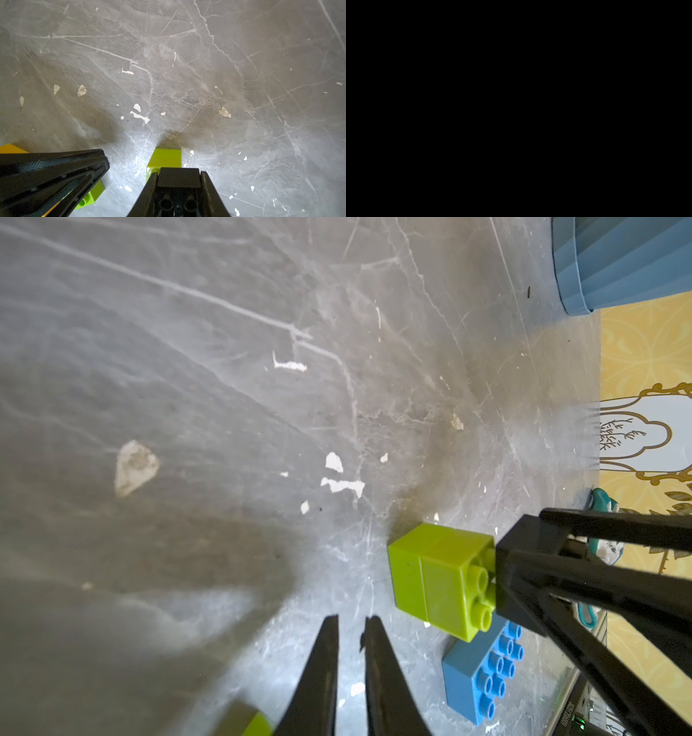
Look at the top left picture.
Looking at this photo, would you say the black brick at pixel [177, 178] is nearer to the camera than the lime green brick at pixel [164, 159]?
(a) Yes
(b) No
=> (a) Yes
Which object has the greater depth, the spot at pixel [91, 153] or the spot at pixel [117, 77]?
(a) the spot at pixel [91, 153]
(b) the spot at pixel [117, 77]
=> (b) the spot at pixel [117, 77]
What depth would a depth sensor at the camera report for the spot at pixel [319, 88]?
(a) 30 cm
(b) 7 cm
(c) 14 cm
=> (c) 14 cm
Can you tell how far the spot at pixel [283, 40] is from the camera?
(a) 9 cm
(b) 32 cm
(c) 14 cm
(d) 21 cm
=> (c) 14 cm
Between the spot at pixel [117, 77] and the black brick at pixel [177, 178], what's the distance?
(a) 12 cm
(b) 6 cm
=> (a) 12 cm
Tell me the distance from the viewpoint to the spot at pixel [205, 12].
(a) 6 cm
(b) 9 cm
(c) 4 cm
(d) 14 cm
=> (d) 14 cm
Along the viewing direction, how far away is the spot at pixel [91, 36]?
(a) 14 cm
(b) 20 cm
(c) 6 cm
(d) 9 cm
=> (a) 14 cm
